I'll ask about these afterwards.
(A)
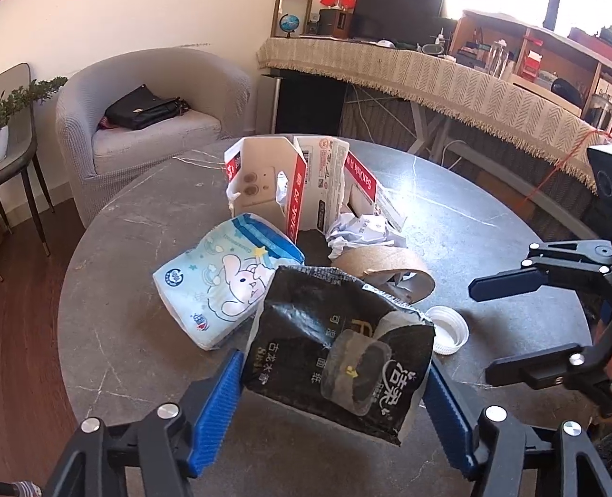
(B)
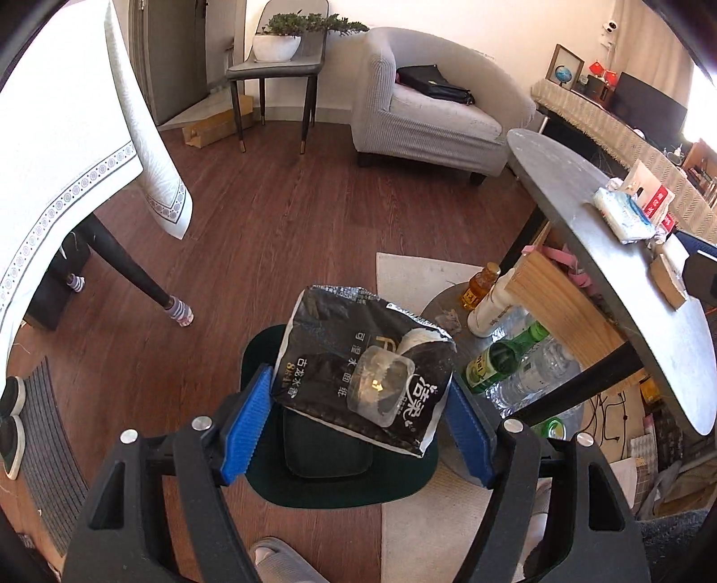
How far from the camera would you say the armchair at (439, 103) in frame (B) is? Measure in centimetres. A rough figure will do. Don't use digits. eighty-four centimetres
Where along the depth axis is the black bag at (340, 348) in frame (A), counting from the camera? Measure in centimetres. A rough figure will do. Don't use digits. ten centimetres
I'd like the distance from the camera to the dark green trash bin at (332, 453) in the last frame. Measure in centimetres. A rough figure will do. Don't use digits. forty-nine centimetres
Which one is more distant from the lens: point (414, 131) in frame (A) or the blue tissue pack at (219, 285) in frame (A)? point (414, 131) in frame (A)
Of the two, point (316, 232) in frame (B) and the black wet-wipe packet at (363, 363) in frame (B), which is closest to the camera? the black wet-wipe packet at (363, 363) in frame (B)
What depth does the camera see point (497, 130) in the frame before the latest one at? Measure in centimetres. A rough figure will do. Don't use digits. sixty-six centimetres
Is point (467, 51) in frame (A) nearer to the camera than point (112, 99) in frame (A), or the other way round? point (467, 51) in frame (A)
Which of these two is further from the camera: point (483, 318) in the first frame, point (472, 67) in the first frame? point (472, 67) in the first frame
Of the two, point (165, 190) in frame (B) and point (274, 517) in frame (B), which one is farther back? point (274, 517) in frame (B)
